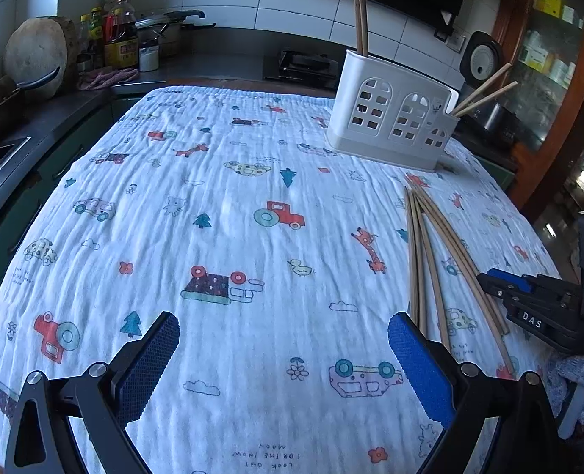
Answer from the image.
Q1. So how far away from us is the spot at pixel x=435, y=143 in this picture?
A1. 33.9 cm

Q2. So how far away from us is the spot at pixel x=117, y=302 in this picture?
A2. 14.8 cm

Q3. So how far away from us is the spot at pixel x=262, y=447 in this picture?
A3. 11.0 cm

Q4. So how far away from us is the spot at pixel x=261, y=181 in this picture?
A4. 26.5 cm

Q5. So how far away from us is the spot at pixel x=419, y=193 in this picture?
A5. 30.7 cm

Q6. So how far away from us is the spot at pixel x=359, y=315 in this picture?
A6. 18.3 cm

